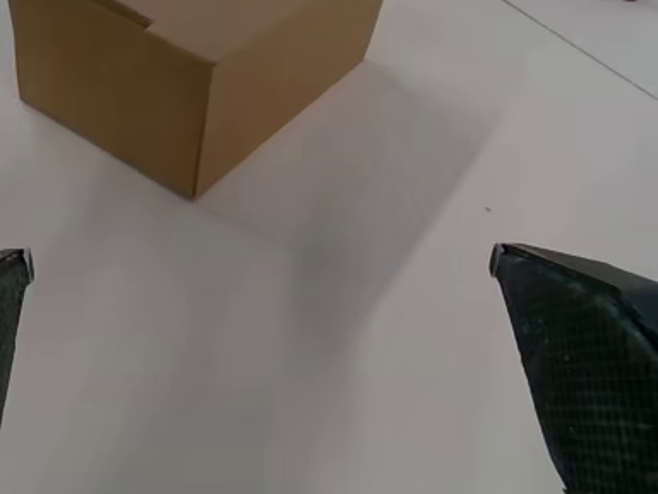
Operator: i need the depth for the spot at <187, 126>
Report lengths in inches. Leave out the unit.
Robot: 8.5
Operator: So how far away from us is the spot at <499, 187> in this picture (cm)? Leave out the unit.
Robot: 28.3
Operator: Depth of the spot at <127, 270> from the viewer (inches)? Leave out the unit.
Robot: 8.0
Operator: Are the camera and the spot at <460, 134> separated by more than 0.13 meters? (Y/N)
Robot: Y
